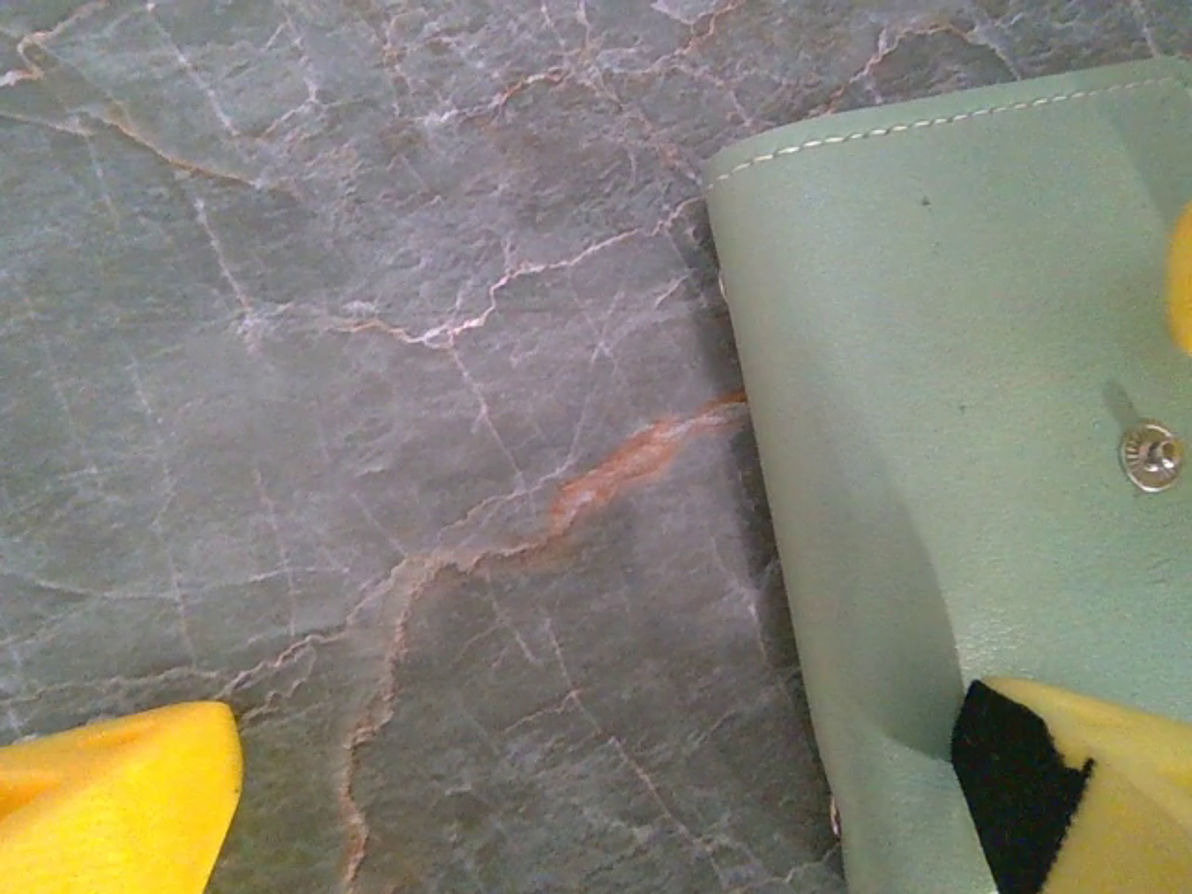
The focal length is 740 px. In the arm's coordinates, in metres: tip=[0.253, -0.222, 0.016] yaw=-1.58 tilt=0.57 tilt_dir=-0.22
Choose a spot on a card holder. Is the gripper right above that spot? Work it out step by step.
Card holder: pixel (932, 373)
Spot straight below the gripper: (589, 706)
Error right in the picture ≈ 0.042 m
Error up in the picture ≈ 0.043 m
Picture right, in the arm's axes = (cos(yaw), sin(yaw)) = (cos(-1.58), sin(-1.58)) = (-0.009, -1.000)
Picture up, in the arm's axes = (-sin(yaw), cos(yaw)) = (1.000, -0.009)
Move = error right * picture right + error up * picture up = 0.042 * (-0.009, -1.000) + 0.043 * (1.000, -0.009) = (0.043, -0.042) m
Target = tip + move = (0.253, -0.222) + (0.043, -0.042) = (0.296, -0.264) m
Length of the move = sqrt(0.043^2 + (-0.042)^2) = 0.060 m
Lined up (within 0.02 m)? 0.060 >= 0.02, so no
